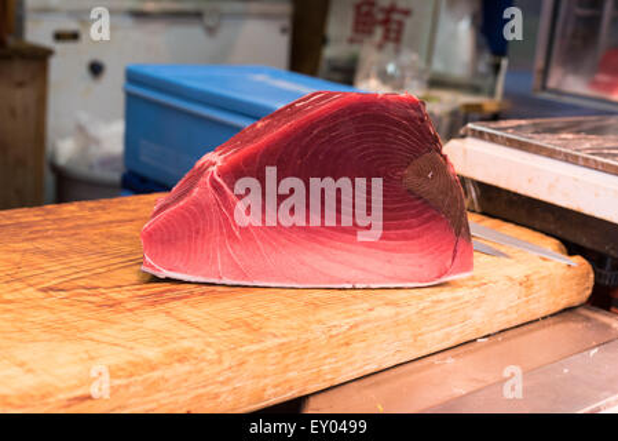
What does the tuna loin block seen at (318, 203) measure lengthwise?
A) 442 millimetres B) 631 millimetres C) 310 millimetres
C) 310 millimetres
